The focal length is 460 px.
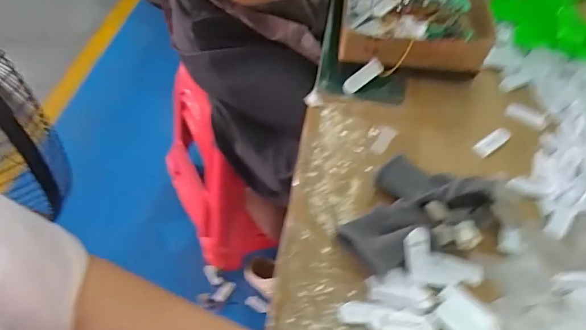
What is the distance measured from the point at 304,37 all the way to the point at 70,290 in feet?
1.889

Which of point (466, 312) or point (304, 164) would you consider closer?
point (466, 312)

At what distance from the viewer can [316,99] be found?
64.2 centimetres

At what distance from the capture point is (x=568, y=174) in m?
0.583

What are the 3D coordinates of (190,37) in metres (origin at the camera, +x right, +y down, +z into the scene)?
(-0.184, -0.230, 0.819)

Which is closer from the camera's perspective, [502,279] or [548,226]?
[502,279]

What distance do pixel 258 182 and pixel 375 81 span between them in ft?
1.166

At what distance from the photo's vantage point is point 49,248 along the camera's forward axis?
328 mm

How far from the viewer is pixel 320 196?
0.526 metres

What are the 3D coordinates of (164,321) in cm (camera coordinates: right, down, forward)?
(-9.8, 11.9, 34.5)

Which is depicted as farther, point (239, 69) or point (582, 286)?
point (239, 69)

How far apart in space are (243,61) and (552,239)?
1.867 feet

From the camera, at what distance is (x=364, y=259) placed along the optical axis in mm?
462

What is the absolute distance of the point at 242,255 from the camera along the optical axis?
1177 mm

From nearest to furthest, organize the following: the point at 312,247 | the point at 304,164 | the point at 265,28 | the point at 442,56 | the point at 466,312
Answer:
the point at 466,312 → the point at 312,247 → the point at 304,164 → the point at 442,56 → the point at 265,28

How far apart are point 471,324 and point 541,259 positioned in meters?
0.120

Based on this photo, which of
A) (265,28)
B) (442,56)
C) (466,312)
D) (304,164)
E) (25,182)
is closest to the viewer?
(25,182)

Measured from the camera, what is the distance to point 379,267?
17.84 inches

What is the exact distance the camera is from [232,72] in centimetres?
84.6

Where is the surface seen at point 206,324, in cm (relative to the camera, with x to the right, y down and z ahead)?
(-6.5, 12.0, 34.3)

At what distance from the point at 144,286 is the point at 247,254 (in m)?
0.812

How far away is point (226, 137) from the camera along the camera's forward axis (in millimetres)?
918

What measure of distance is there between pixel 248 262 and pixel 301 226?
0.714 meters
